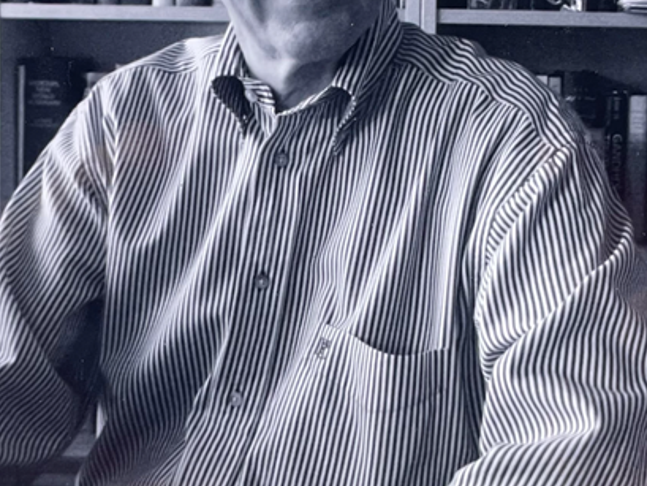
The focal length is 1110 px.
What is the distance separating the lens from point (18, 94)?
1724 mm

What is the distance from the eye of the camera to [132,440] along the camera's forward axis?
37.6 inches

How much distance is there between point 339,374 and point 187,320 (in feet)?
0.47

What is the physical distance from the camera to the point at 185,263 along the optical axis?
967 millimetres

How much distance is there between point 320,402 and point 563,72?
0.99 meters

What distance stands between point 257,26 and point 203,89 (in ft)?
0.27

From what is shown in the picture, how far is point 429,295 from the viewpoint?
0.91 m

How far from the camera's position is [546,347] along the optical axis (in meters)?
0.79

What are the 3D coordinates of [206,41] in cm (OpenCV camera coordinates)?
(-11, -20, 108)

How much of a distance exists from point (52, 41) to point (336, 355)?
3.86 feet

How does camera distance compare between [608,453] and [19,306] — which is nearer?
[608,453]

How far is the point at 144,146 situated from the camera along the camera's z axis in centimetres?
99

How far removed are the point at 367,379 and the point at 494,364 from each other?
4.1 inches

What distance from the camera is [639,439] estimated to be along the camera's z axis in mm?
766

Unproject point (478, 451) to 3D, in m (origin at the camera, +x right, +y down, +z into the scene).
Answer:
(0.12, 0.17, 0.90)

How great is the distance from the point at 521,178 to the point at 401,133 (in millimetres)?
117

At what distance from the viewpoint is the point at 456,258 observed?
0.90 metres

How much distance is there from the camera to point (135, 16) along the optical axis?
165 cm

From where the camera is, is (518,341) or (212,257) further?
(212,257)

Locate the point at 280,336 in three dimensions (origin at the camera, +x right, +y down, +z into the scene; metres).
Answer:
(-0.04, 0.08, 0.92)
